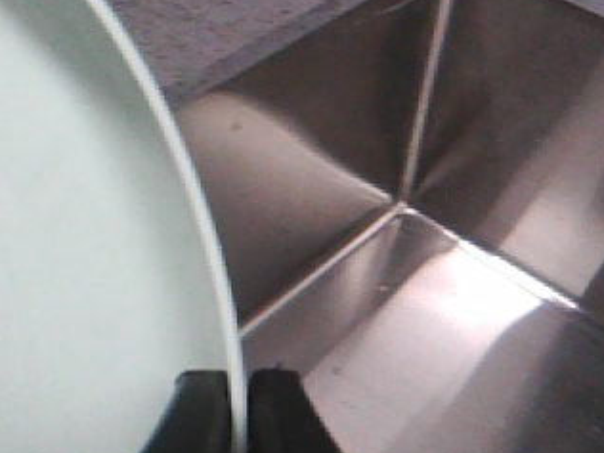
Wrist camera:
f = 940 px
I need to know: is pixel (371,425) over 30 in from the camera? no
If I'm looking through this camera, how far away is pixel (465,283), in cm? I'd estimate 59.9 cm.
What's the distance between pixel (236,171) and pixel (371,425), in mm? About 160 mm, straight-line.
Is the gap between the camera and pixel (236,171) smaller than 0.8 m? yes
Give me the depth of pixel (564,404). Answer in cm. About 54.3 cm.
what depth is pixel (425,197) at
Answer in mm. Its depth is about 644 mm.
